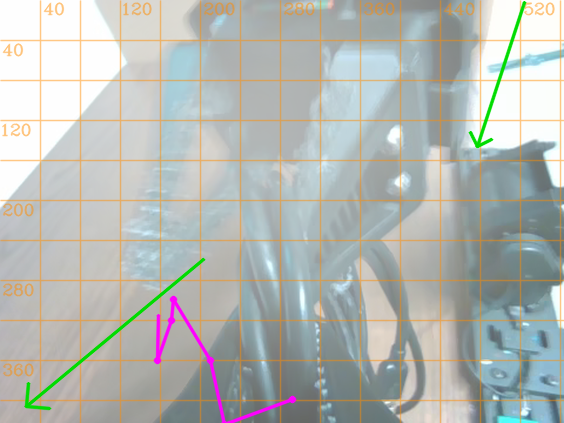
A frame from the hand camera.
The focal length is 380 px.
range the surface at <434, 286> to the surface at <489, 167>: 15.6 centimetres.
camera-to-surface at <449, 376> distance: 35.2 centimetres.
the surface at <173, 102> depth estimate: 13.0 centimetres.
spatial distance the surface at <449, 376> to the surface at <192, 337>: 26.9 centimetres.
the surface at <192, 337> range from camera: 43.0 centimetres.
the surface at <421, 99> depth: 11.2 centimetres.
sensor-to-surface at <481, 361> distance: 33.2 centimetres.
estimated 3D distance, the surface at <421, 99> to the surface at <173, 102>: 8.0 centimetres.
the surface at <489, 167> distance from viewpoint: 30.9 centimetres.
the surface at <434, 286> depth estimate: 41.3 centimetres.
